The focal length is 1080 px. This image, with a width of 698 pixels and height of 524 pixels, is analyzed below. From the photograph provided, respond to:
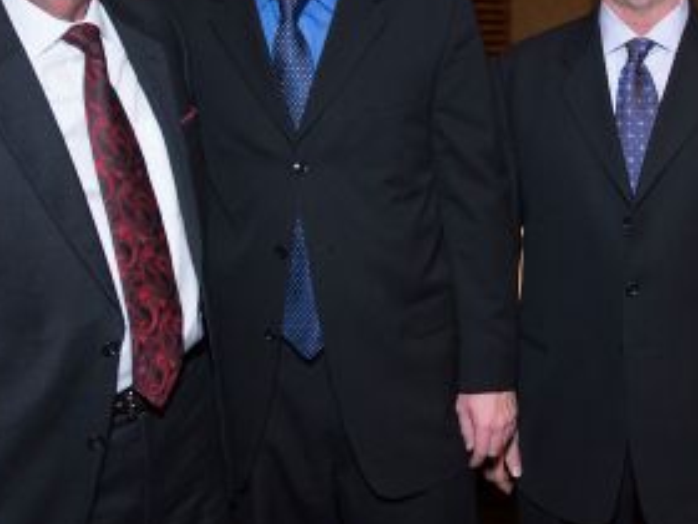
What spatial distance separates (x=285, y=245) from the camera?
2.04 metres

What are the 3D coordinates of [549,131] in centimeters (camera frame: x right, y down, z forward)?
(40, -26, 213)

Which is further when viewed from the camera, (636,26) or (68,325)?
(636,26)

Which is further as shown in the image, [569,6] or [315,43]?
[569,6]

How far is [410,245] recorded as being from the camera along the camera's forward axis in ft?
6.82

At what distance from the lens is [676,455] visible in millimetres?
2063

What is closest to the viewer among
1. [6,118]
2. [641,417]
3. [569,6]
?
[6,118]

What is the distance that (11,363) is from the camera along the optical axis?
1.78 m

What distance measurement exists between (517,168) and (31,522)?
1.11 meters

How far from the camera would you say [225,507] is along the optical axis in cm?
216

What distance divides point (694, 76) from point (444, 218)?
1.84 feet

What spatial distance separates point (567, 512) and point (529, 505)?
110 millimetres

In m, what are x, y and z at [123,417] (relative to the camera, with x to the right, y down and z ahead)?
(-0.38, 0.26, 1.91)

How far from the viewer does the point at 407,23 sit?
6.82 ft

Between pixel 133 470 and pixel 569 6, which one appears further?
pixel 569 6

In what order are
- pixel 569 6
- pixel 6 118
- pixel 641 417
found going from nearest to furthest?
pixel 6 118 → pixel 641 417 → pixel 569 6

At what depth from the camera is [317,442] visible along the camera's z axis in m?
2.12

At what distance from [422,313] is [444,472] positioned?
32cm

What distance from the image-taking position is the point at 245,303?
6.80 feet

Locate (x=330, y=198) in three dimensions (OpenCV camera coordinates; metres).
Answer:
(-0.03, -0.12, 2.03)

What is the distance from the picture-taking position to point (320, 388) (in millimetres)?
2101

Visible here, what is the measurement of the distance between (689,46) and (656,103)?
0.13m

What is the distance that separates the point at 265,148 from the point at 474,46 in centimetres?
47
